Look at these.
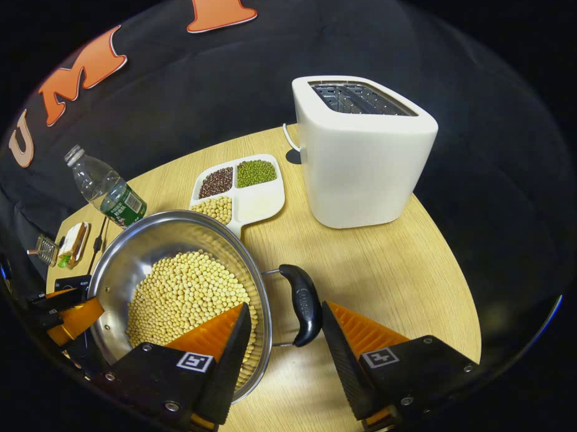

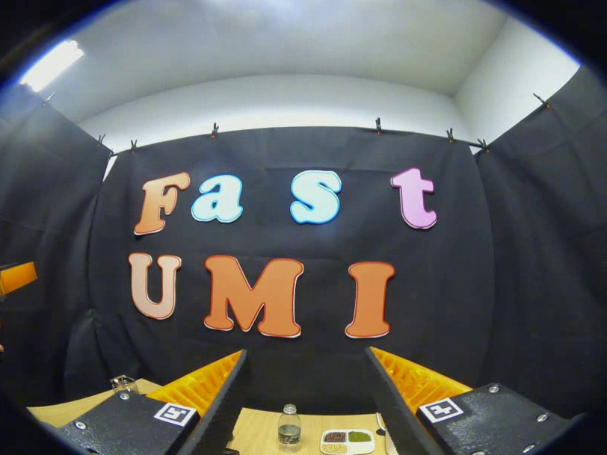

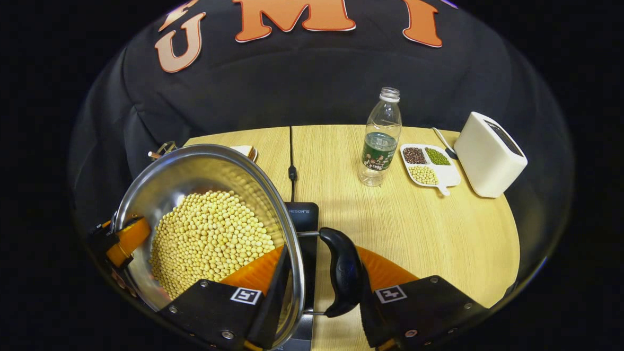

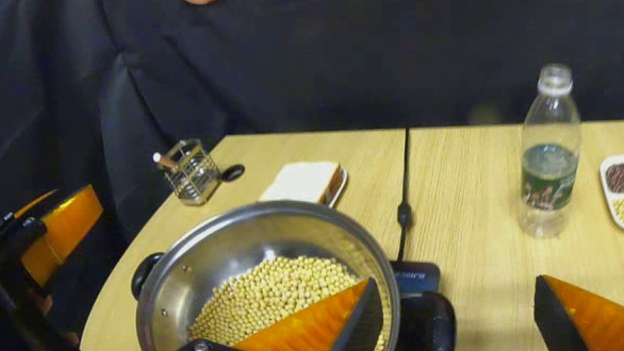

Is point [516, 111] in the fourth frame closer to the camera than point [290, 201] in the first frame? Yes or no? No.
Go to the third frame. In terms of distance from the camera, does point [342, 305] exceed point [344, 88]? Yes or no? No.
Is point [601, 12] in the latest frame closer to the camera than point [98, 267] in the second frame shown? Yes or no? Yes.
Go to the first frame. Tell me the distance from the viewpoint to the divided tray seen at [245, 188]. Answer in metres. 0.306 m.
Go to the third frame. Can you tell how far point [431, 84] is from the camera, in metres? 0.409 m.
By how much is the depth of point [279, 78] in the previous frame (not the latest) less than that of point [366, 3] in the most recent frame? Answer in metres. 0.071 m.
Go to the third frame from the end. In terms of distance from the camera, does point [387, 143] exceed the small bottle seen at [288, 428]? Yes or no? Yes.
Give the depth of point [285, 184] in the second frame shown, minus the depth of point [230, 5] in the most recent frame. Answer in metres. 0.214 m.
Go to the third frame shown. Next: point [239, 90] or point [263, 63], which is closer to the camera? Point [263, 63].
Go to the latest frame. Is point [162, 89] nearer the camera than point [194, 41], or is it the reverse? Point [194, 41].
